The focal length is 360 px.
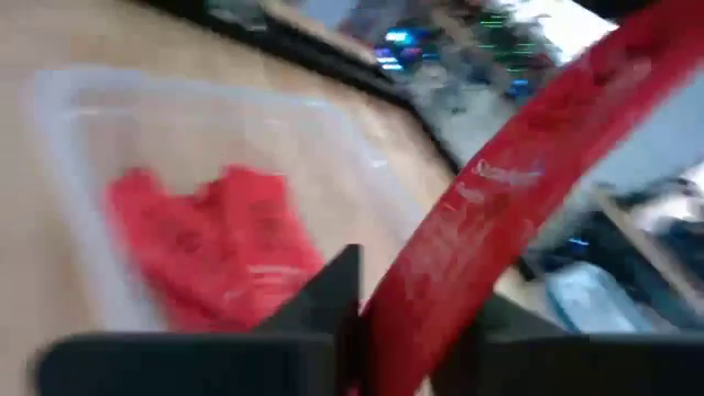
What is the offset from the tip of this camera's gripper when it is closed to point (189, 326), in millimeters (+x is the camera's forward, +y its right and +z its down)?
(52, -85, 39)

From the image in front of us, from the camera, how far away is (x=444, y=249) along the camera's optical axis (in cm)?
6.7

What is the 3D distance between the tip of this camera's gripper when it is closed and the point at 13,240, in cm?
15.2

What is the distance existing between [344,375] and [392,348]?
1.1 cm

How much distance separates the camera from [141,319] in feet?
0.496

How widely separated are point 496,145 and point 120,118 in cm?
21.7

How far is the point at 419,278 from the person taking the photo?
6.9 centimetres

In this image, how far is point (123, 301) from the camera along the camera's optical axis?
0.151 m

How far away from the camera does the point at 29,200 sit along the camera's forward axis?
0.154 meters

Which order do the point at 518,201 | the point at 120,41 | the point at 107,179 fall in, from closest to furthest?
1. the point at 518,201
2. the point at 107,179
3. the point at 120,41

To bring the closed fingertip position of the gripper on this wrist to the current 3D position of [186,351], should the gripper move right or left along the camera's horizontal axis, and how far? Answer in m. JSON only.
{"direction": "left", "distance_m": 0.027}

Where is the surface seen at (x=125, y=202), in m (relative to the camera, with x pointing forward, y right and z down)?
(0.179, -0.114, 0.002)

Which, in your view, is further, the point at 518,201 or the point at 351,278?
the point at 351,278

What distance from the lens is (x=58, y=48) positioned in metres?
0.211

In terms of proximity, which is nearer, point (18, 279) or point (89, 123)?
point (18, 279)

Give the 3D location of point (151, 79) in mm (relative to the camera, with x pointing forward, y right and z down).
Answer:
(240, -136, -81)

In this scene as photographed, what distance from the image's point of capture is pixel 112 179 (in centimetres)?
18.2

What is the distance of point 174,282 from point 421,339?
141mm

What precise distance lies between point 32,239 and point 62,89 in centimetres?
9.6

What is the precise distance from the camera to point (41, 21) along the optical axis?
21.6 cm

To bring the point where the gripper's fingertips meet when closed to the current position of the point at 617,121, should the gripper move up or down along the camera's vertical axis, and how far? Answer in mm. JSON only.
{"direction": "up", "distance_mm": 29}

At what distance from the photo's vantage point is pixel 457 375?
0.225ft

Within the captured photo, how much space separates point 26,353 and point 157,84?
0.579 feet

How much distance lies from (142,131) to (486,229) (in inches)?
8.49

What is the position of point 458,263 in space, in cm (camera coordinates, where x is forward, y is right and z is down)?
(6.2, 1.8, 1.1)

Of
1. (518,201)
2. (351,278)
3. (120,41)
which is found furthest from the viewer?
(120,41)
